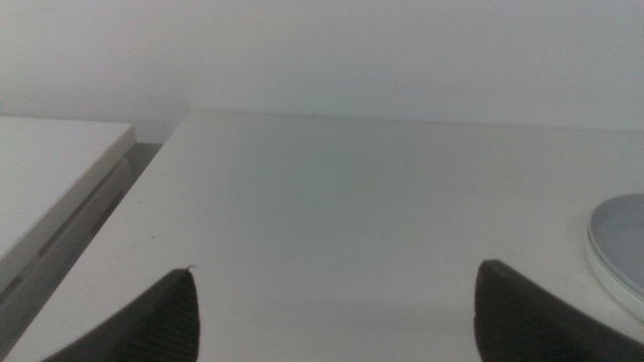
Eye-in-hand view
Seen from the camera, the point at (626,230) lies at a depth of 16.5 in.
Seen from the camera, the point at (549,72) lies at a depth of 23.2 in.
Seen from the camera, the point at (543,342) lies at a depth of 3.4 in.
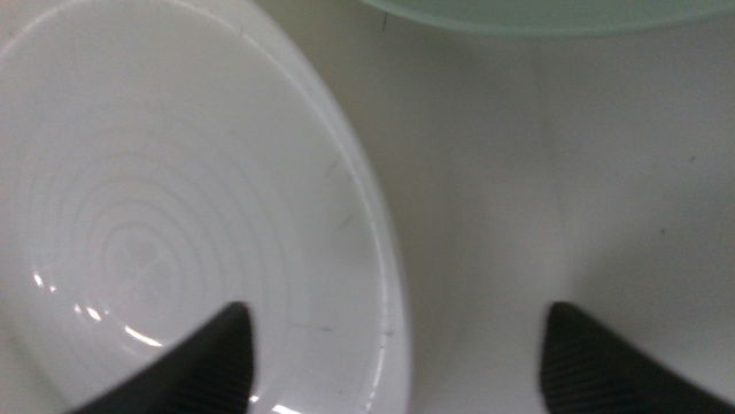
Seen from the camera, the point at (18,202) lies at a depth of 6.7 in.
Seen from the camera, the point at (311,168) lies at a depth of 5.0 in.
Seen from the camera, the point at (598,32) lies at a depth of 4.0 in.
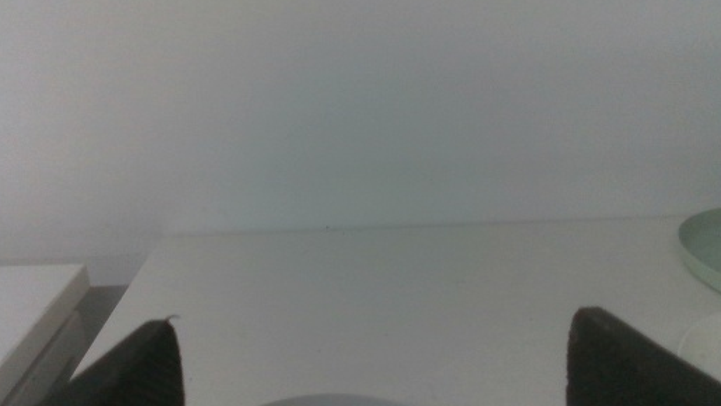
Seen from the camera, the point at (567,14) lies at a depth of 22.6 in.
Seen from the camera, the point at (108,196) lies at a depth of 25.1 in.
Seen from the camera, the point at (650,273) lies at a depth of 21.2 in.
